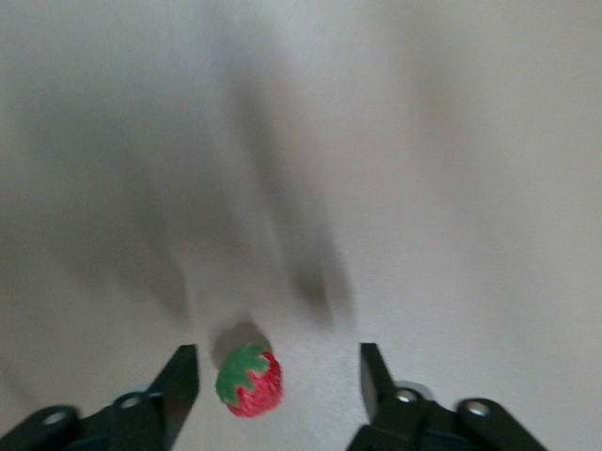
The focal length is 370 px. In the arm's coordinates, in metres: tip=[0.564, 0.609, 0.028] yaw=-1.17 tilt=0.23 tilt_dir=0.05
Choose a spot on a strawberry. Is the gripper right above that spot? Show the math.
Strawberry: at (249, 378)
Where the gripper would land: (278, 346)
Gap right in the image ≈ -0.013 m
Gap up in the image ≈ -0.010 m
Image right, in the arm's axes = (cos(yaw), sin(yaw)) = (cos(-1.17), sin(-1.17)) = (0.390, -0.921)
Image up, in the arm's axes = (-sin(yaw), cos(yaw)) = (0.921, 0.390)
Move = gap right × image right + gap up × image up = -0.013 × (0.390, -0.921) + (-0.010) × (0.921, 0.390) = (-0.014, 0.008) m
New position = tip + move = (0.564, 0.609) + (-0.014, 0.008) = (0.550, 0.617) m
Length of the move = √((-0.014)² + 0.008²) = 0.016 m
Lined up (within 0.02 m)? 0.016 < 0.02, so yes
